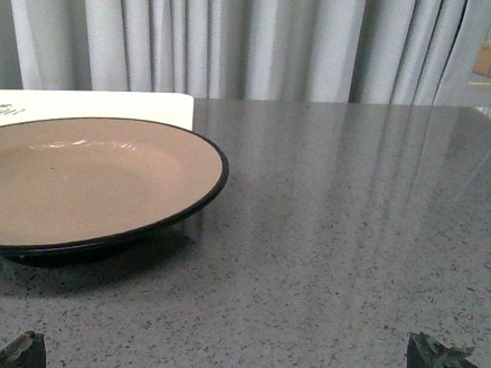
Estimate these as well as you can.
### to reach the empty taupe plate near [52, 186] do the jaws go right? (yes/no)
No.

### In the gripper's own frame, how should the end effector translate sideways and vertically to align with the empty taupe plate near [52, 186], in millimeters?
Left 108 millimeters, down 63 millimeters.

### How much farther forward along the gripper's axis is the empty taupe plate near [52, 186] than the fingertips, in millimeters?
246 millimeters.

